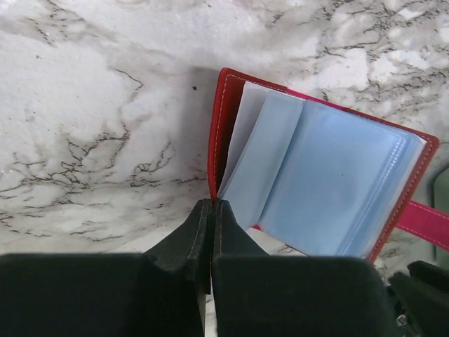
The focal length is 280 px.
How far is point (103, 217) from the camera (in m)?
0.166
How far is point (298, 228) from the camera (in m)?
0.182
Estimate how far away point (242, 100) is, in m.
0.140
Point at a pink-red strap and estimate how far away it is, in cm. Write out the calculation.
Position in the image: (421, 220)
Opposite edges: (422, 238), (435, 210)
Span in the image = sqrt((435 - 422)**2 + (238 - 210)**2) = 31 px
Real span ~ 2.0 cm
Depth = focal length * real span / span in the image = 280 * 2.0 / 31 = 18.1 cm
